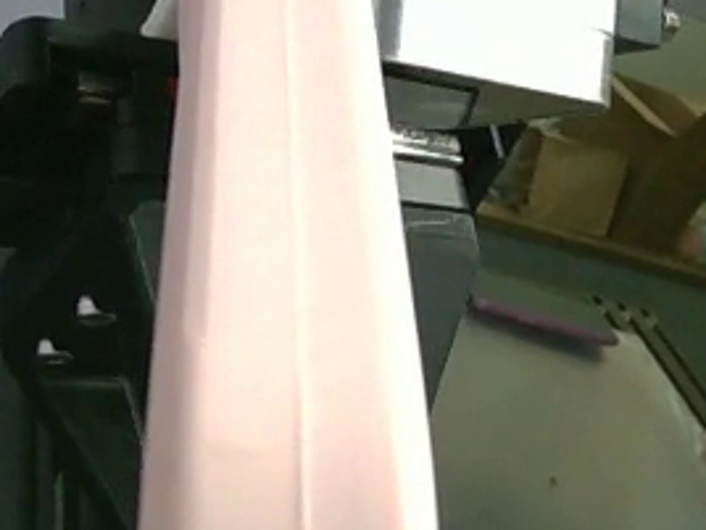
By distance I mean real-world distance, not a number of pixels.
The segment joining pixel <306, 365> and pixel <586, 510> has a length of twenty-six inches.
The estimated distance from pixel <109, 56> to pixel <567, 383> is twenty-eight inches.
The photo places pixel <306, 365> at a depth of three inches.
In camera coordinates, pixel <109, 56> has a depth of seven inches.
